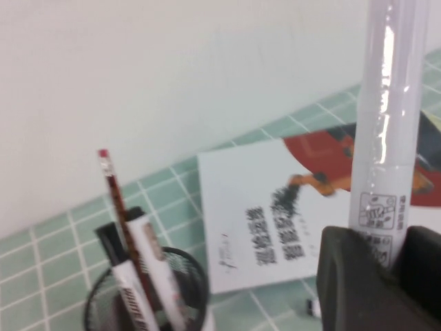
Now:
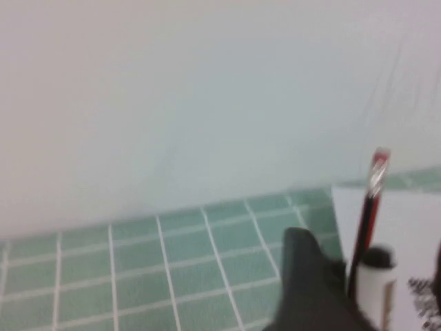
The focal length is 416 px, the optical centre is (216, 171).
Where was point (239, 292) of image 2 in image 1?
hidden
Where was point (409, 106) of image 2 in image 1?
[244, 77]
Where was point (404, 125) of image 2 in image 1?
[246, 91]
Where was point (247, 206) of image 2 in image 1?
[139, 185]
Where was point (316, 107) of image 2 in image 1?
[167, 96]
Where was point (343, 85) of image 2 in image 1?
[181, 75]
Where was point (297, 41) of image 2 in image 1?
[128, 54]
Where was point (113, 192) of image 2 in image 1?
[26, 200]
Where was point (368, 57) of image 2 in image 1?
[193, 50]
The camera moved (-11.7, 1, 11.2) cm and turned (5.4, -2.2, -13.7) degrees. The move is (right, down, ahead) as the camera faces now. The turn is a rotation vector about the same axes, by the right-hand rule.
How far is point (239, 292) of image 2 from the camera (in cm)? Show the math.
In image 1: hidden, so can't triangulate
Depth by eye ~ 34.2 cm
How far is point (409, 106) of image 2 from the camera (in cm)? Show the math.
In image 1: (244, 77)
Lens distortion: small
With the camera's turn undone = (244, 77) rotated by (-5.4, 2.2, 13.7) degrees = (276, 128)
Shift in x = 276 - 409 = -133 px
Pixels from centre = 276 - 216 = 60 px
Depth = (focal length * move right - pixels from centre * move ahead) / shift = (416 * (-11.7) - 60 * 11.2) / (-133) = (-4867.2 - 672) / (-133) = -5539.2 / (-133) = 41.6 cm
